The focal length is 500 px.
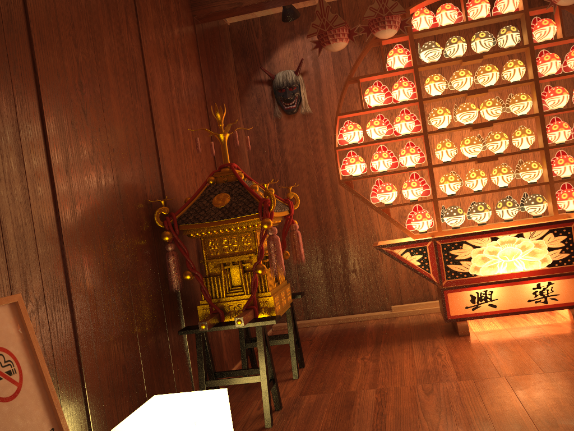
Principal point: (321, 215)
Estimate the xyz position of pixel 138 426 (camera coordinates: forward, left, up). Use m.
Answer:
(1.53, 0.56, -0.65)

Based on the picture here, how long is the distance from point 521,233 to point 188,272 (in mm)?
2008

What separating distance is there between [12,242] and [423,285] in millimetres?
3016

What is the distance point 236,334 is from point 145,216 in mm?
1231

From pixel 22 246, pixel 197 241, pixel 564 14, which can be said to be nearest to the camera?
pixel 22 246

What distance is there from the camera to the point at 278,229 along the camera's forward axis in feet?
13.3

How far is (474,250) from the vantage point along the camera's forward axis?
3110mm

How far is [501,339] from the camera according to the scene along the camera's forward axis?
9.44 ft

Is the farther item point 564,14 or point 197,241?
point 564,14

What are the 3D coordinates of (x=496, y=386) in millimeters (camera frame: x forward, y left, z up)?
(2219, -785, -765)

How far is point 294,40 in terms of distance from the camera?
400 cm

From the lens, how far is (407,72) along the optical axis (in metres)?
3.32

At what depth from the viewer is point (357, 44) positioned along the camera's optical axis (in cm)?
393

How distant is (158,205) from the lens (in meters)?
2.41

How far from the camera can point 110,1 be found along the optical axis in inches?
88.1

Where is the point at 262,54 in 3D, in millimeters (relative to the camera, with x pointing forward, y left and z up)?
(4042, 486, 1310)

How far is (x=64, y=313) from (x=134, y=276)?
0.47m

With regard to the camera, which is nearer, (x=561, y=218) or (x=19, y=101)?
(x=19, y=101)

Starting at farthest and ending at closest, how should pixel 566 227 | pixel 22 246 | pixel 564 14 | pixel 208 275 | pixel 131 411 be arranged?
pixel 564 14 → pixel 566 227 → pixel 208 275 → pixel 131 411 → pixel 22 246

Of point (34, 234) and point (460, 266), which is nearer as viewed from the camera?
point (34, 234)

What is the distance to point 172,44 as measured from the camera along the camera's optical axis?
287cm

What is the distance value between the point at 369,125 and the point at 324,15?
750 millimetres

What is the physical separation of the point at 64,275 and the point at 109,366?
15.9 inches
